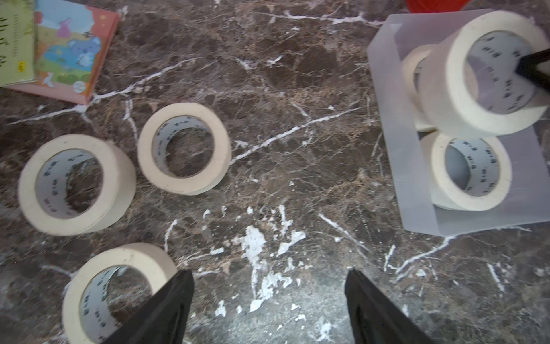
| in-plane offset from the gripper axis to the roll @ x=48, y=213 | 26.3 centimetres left, then 5.7 centimetres down. |
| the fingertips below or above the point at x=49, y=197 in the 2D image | Below. |
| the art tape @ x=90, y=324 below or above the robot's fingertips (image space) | Below. |
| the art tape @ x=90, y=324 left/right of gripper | Left. |
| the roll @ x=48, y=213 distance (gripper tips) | 29.5 centimetres. |
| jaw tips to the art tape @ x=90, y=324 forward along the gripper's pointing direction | 6.0 centimetres. |
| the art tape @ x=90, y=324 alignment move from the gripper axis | 20.6 centimetres left, then 15.9 centimetres down. |
